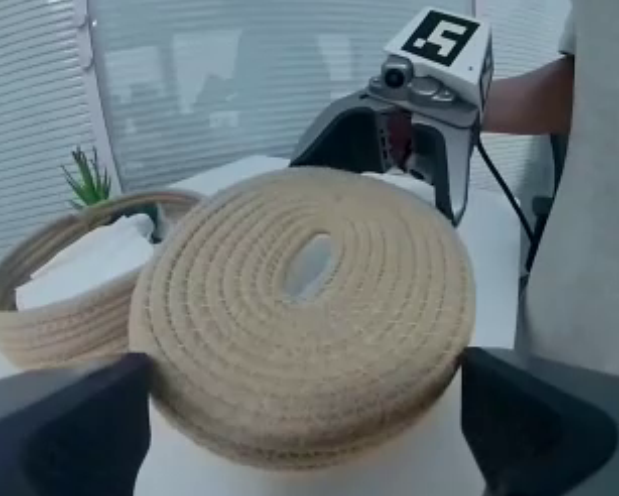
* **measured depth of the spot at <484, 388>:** 85 mm.
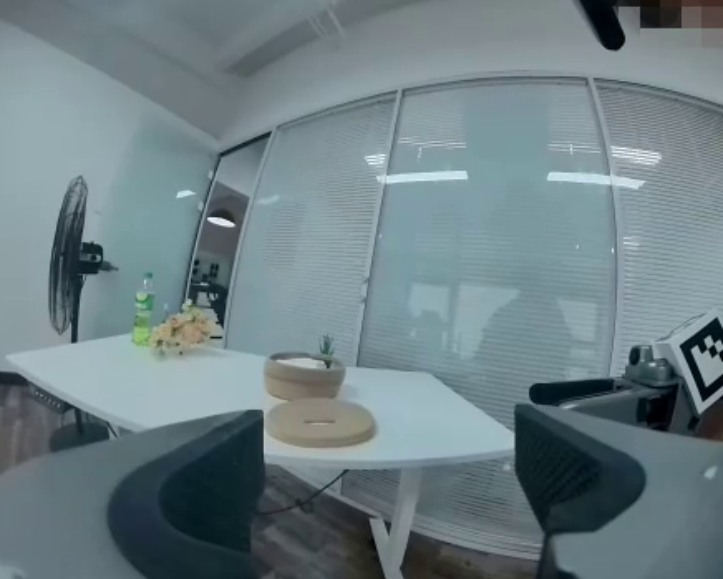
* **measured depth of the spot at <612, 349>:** 650 mm.
